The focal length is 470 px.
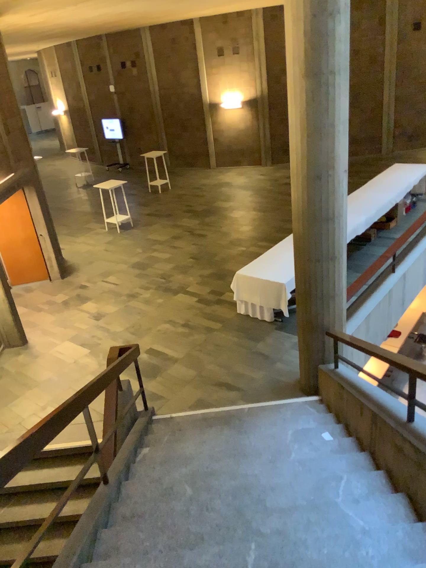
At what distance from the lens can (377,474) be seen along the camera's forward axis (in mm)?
3250

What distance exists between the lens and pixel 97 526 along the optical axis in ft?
9.91

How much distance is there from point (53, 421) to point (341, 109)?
11.2 feet

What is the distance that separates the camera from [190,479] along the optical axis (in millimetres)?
3520

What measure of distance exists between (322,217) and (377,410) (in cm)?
192

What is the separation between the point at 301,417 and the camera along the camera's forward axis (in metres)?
4.69

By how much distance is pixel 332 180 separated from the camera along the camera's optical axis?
4355 mm

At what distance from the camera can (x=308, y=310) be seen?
4.93m

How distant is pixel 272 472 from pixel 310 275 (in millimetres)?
2030

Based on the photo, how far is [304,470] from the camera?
344 cm

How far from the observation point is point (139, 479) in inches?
143

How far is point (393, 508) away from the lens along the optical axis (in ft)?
9.10

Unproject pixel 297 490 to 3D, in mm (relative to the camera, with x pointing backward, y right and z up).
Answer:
(-3131, 570, -1421)

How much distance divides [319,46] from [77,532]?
12.9ft

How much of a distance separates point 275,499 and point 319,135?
2981 mm

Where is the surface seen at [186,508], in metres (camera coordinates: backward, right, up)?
(-3.11, -0.17, -1.53)

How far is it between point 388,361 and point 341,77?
2.42m

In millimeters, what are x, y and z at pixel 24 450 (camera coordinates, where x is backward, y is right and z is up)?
(-2094, -839, -772)
